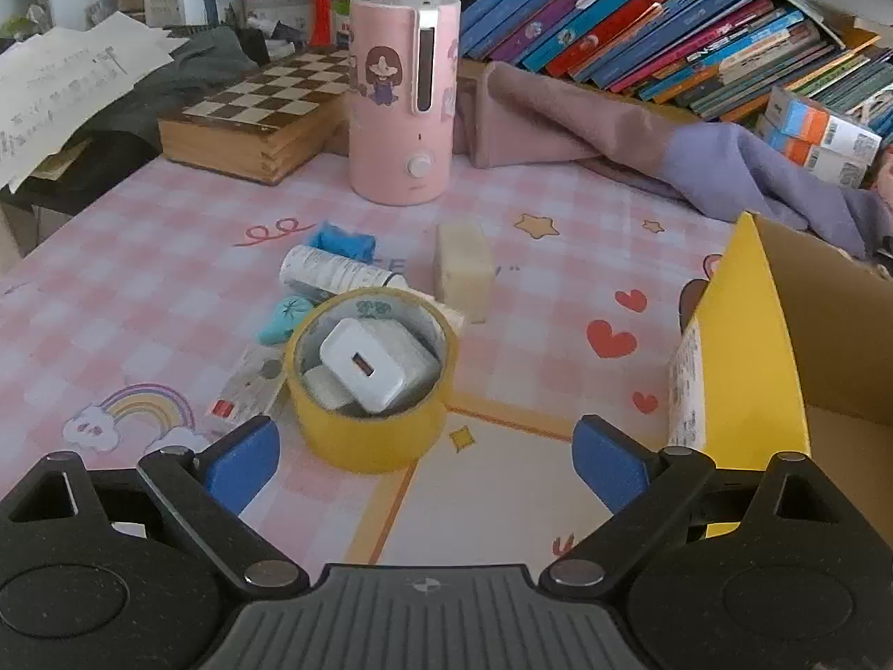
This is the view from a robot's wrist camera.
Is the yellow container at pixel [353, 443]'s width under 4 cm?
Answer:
Nope
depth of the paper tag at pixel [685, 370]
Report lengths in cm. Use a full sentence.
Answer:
The camera sees the paper tag at pixel [685, 370] at a depth of 26.5 cm.
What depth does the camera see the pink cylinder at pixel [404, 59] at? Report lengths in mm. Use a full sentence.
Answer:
The range from the camera to the pink cylinder at pixel [404, 59] is 336 mm.
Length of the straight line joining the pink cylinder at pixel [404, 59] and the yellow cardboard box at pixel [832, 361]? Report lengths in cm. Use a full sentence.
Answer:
The distance of the pink cylinder at pixel [404, 59] from the yellow cardboard box at pixel [832, 361] is about 34.9 cm.
